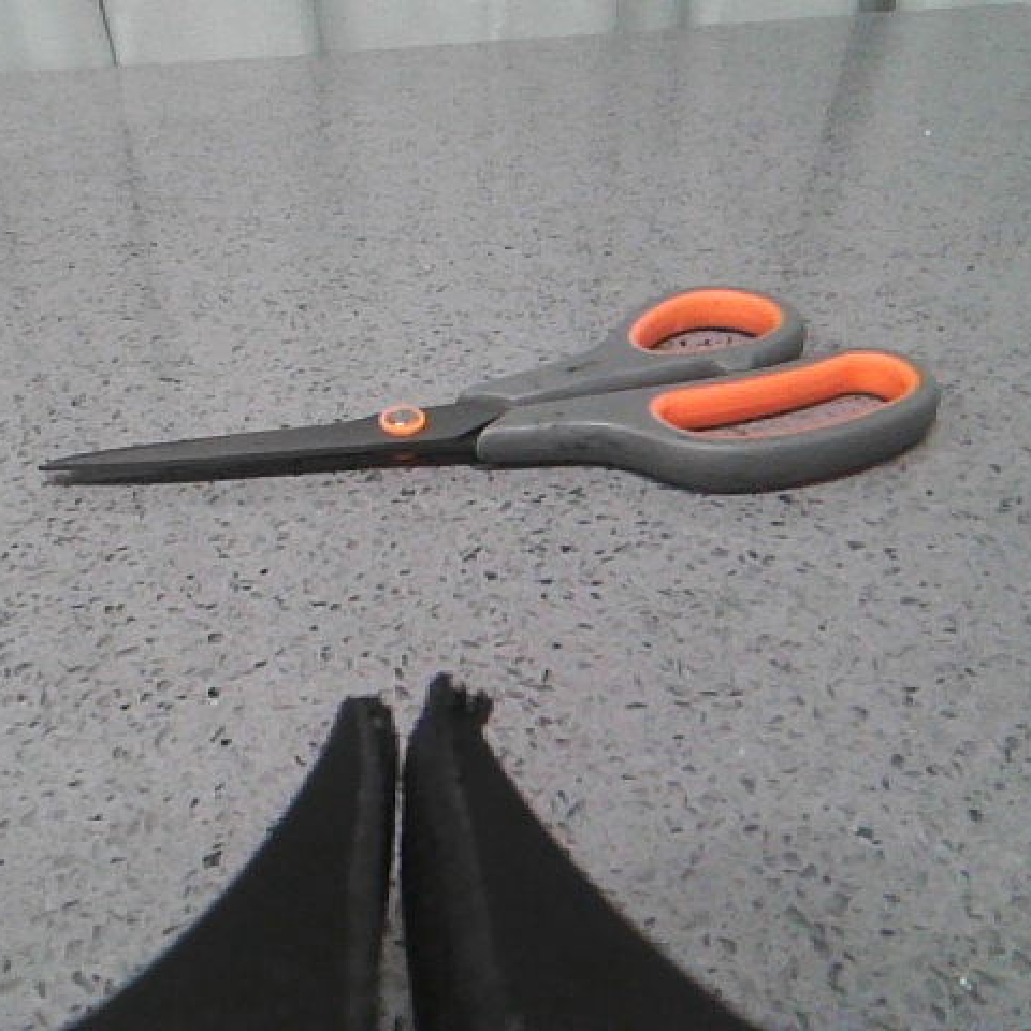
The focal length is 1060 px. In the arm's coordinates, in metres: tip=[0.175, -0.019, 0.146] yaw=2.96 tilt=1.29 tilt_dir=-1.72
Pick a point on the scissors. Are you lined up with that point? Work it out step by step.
Scissors: at (574, 411)
Going straight down, the gripper lands at: (414, 978)
Gap right in the picture: about 0.037 m
Gap up in the picture: about 0.126 m
Picture right, in the arm's axes = (cos(yaw), sin(yaw)) = (cos(2.96), sin(2.96)) = (-0.984, 0.181)
Picture up, in the arm's axes = (-sin(yaw), cos(yaw)) = (-0.181, -0.984)
Move = gap right * picture right + gap up * picture up = 0.037 * (-0.984, 0.181) + 0.126 * (-0.181, -0.984) = (-0.059, -0.117) m
New position = tip + move = (0.175, -0.019) + (-0.059, -0.117) = (0.116, -0.136) m
Distance to move = sqrt((-0.059)^2 + (-0.117)^2) = 0.131 m
Lined up (within 0.02 m)? 0.131 >= 0.02, so no
